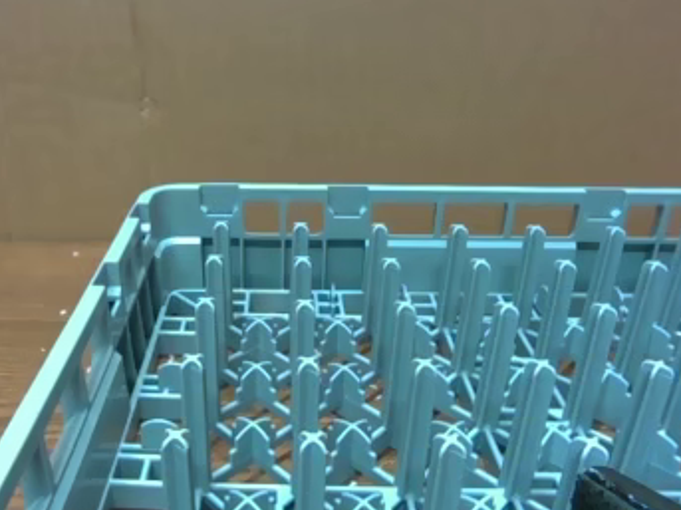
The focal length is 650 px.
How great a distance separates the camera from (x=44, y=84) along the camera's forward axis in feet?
1.822

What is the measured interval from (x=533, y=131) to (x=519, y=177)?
0.146ft

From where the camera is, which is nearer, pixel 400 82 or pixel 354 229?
pixel 354 229

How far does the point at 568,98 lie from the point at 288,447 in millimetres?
428

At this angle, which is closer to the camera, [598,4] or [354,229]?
[354,229]

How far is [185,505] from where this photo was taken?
0.241 m

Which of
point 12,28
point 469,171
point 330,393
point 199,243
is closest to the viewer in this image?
point 330,393

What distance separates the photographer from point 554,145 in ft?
2.066

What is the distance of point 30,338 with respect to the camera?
1.494 feet

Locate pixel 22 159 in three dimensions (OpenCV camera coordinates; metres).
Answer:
(-0.303, -0.091, 0.582)

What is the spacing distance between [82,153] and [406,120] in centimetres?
30.4

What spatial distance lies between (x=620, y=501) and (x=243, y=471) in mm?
274

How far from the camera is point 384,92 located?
23.27 inches

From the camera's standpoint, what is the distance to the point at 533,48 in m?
0.590

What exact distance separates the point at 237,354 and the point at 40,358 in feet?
0.497

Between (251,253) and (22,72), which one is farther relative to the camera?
(22,72)

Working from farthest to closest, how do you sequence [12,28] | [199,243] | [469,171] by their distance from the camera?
[469,171] > [12,28] > [199,243]

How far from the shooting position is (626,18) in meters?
0.587

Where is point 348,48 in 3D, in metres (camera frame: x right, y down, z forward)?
(0.005, -0.181, 0.571)

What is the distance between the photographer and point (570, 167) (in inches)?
25.24

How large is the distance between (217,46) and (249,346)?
292mm

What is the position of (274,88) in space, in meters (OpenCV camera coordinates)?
(-0.061, -0.150, 0.579)

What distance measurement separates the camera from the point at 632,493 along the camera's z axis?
0.087 meters
